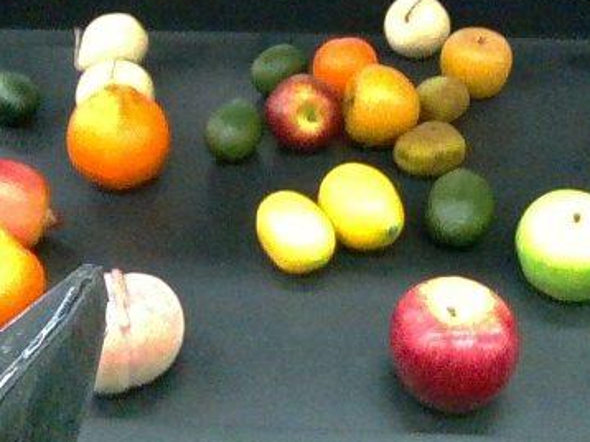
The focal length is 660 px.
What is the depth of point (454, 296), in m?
0.435
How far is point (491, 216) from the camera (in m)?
0.600
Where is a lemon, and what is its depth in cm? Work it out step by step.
Pixel: (361, 205)
Edge pixels: (340, 166), (386, 248)
Apparent size = sqrt((386 - 340)**2 + (248 - 166)**2) = 94 px
Physical size ~ 8.6 cm
Distance from the camera = focal length * physical size / apparent size = 660 * 8.6 / 94 = 60.4 cm
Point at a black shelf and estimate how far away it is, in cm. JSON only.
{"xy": [282, 418], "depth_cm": 42.8}
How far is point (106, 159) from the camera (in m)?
0.634
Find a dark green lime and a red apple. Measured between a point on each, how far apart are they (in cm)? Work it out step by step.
Dark green lime: pixel (458, 208), depth ~ 57.2 cm
Red apple: pixel (452, 343), depth ~ 40.6 cm
Gap in the image plane ~ 7.9 cm
Depth gap = 57.2 - 40.6 = 16.6 cm
Total distance = sqrt(gap in the image plane**2 + depth gap**2) = sqrt(7.9**2 + 16.6**2) = 18.4 cm
